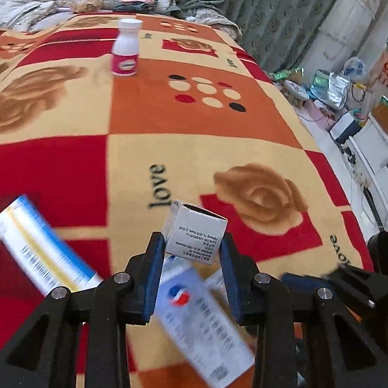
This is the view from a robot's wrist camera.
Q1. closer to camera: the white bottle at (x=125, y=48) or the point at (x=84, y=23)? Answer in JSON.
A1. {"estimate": "white bottle at (x=125, y=48)"}

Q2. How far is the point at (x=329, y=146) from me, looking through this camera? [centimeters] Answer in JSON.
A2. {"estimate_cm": 151}

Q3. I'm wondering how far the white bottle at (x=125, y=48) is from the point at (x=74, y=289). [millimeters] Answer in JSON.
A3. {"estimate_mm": 357}

